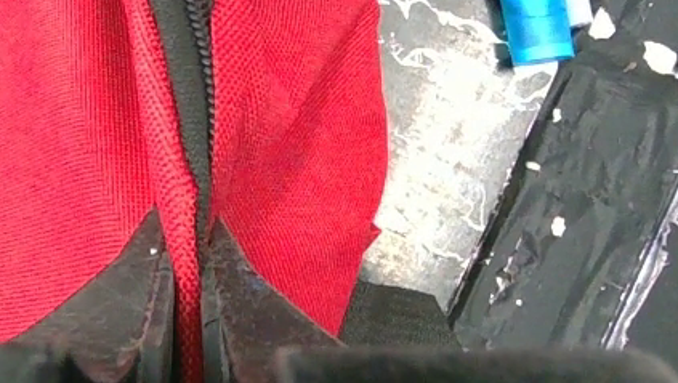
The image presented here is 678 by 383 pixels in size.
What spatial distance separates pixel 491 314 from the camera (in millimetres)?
337

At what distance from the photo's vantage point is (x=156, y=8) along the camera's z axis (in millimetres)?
114

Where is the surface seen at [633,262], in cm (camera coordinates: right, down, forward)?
(12.8, 3.0, 34.3)

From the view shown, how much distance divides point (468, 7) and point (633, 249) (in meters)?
0.131

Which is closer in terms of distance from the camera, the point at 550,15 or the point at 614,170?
the point at 550,15

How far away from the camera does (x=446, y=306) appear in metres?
0.333

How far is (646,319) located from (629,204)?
5.1cm

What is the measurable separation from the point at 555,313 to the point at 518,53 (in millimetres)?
118

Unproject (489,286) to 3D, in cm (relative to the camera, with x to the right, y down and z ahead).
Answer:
(6.6, 4.2, 33.7)

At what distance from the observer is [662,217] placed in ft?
1.125

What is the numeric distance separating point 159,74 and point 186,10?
0.012 m

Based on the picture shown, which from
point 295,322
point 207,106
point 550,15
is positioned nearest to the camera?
point 295,322

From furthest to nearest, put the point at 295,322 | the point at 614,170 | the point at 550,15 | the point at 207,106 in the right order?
1. the point at 614,170
2. the point at 550,15
3. the point at 207,106
4. the point at 295,322

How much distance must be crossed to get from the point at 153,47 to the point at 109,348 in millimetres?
58

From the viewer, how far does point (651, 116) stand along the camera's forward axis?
34.4cm

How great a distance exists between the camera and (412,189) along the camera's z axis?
330 mm

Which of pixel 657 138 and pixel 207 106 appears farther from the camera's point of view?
pixel 657 138

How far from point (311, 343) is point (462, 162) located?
260 millimetres

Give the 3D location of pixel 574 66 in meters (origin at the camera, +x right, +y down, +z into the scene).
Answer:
(0.106, -0.058, 0.341)

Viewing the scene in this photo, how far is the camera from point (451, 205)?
13.06 inches

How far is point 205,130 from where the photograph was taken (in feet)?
0.374

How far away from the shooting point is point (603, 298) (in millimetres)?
342
